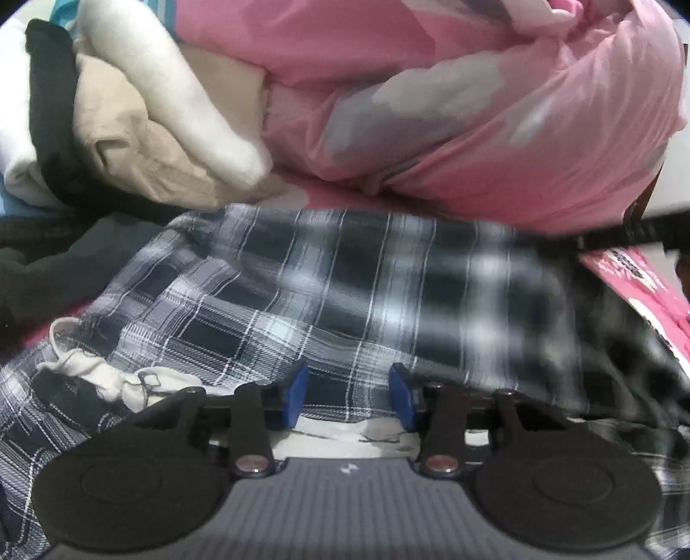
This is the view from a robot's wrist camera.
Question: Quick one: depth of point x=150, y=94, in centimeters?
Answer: 19.1

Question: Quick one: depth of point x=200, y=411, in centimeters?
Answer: 7.9

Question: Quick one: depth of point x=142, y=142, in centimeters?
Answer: 17.2

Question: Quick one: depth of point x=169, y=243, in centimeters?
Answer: 19.5

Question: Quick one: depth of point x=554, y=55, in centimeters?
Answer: 19.1

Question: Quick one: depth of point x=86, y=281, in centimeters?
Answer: 15.1

